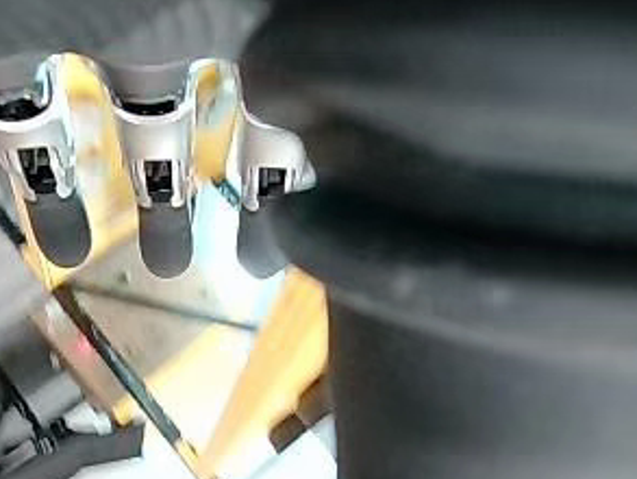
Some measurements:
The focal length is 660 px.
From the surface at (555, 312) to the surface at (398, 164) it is 18 mm.
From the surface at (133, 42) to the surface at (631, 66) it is 60 mm.
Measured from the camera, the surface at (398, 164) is 62 mm away.
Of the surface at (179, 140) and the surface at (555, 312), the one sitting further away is the surface at (179, 140).
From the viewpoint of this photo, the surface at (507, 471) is 62 mm away.
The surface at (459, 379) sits 61 mm from the camera.
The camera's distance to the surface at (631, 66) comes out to 52 mm.
